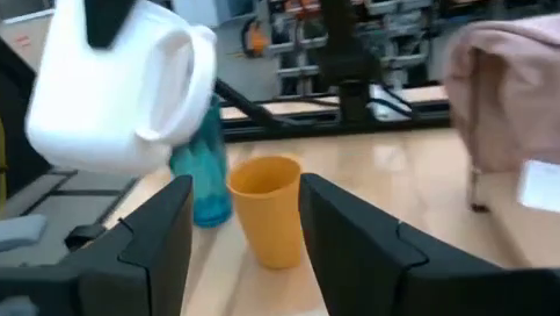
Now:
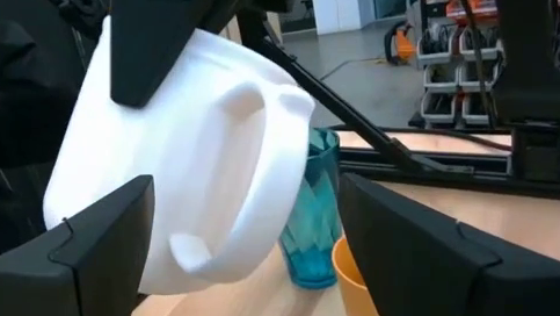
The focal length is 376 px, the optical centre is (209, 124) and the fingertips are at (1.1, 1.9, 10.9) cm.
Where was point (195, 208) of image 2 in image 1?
[148, 112]
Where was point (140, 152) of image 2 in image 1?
[108, 78]
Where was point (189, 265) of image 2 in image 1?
[151, 138]
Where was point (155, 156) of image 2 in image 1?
[119, 80]
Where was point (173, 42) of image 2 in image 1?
[125, 6]
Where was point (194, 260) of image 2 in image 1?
[154, 136]
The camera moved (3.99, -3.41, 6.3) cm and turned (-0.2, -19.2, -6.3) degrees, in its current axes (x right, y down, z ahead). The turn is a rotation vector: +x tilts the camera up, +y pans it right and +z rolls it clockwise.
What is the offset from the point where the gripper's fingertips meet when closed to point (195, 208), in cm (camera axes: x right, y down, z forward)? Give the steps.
Same point in image 1: (148, 112)
Lens distortion: small
With the camera's turn undone = (148, 112) rotated by (0.2, 19.2, 6.3) degrees = (277, 111)
Disparity in y = 111 − 208 = -97 px
Pixels from centre = 111 − 124 = -13 px
Depth = (focal length × move down − pixels from centre × move ahead) / disparity = (376 × (-3.41) − (-13) × 6.3) / (-97) = (-1282.16 − (-81.9)) / (-97) = -1200.26 / (-97) = 12.4 cm
Right of the camera = (x − centre x) × depth / focal length = (195 − 209) × 12.4 / 376 = -0.5 cm
Down from the camera = (y − centre y) × depth / focal length = (208 − 124) × 12.4 / 376 = 2.8 cm
From the fingertips = (right, down, depth) − fingertips = (-0.5, 2.8, 12.4) − (1.1, 1.9, 10.9) = (-1.6, 0.9, 1.5) cm
Between the fingers? maybe
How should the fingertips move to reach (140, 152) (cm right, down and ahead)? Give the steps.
Same point in image 1: (108, 78)
Lens distortion: small
With the camera's turn undone = (108, 78) rotated by (0.2, 19.2, 6.3) degrees = (242, 74)
Disparity in x = 242 − 140 = 102 px
Pixels from centre = 242 − 209 = 33 px
Depth = (focal length × move right − pixels from centre × move ahead) / disparity = (376 × 3.99 − 33 × 6.3) / 102 = (1500.24 − 207.9) / 102 = 1292.34 / 102 = 12.7 cm
Right of the camera = (x − centre x) × depth / focal length = (140 − 209) × 12.7 / 376 = -2.3 cm
Down from the camera = (y − centre y) × depth / focal length = (152 − 124) × 12.7 / 376 = 0.9 cm
From the fingertips = (right, down, depth) − fingertips = (-2.3, 0.9, 12.7) − (1.1, 1.9, 10.9) = (-3.4, -1.0, 1.8) cm
Between the fingers? no
